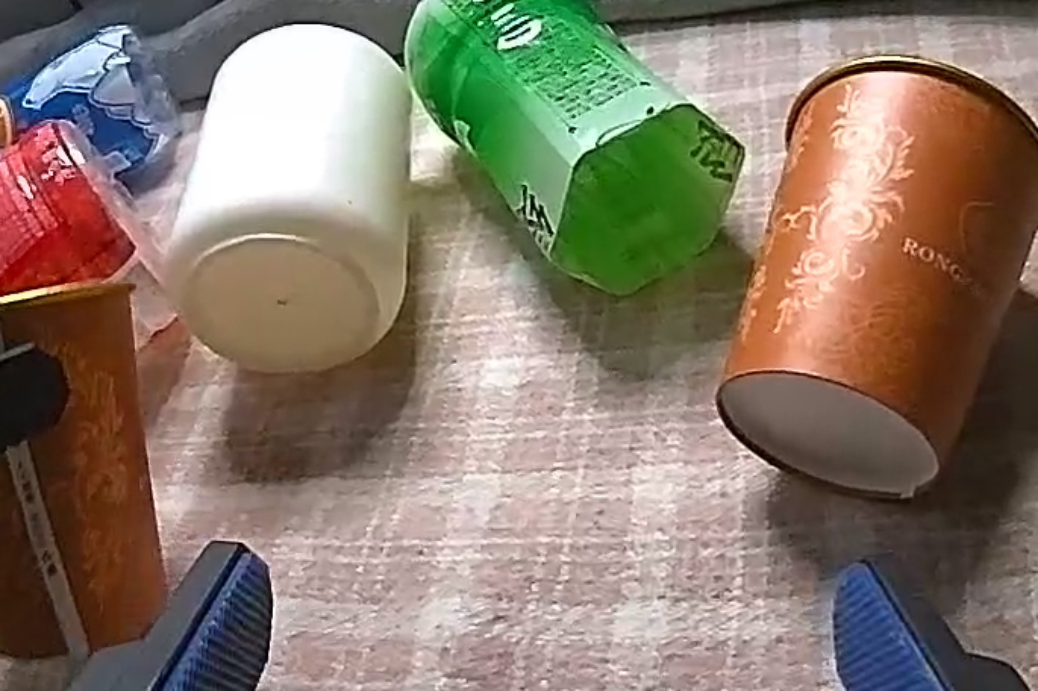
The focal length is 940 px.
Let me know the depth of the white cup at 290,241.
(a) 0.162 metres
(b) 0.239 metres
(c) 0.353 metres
(b)
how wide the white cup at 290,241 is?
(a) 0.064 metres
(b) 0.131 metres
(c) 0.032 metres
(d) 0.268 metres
(a)
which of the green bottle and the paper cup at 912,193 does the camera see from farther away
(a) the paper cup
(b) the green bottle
(b)
